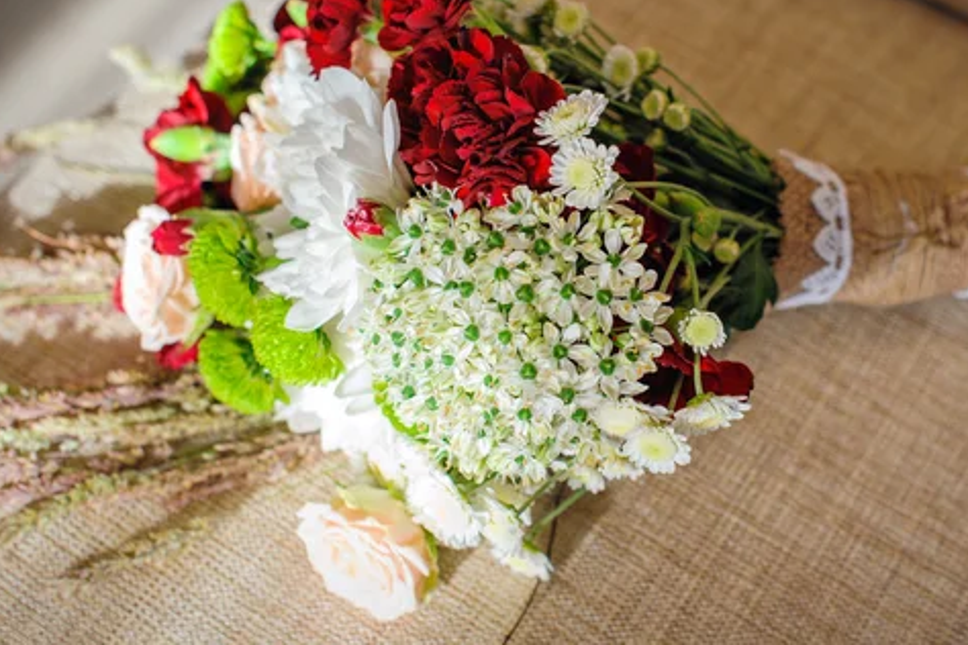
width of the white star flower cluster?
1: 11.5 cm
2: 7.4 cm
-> 1
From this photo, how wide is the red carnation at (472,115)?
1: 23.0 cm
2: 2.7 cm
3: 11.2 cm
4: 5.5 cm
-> 4
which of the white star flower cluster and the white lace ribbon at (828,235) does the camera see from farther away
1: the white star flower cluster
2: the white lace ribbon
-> 2
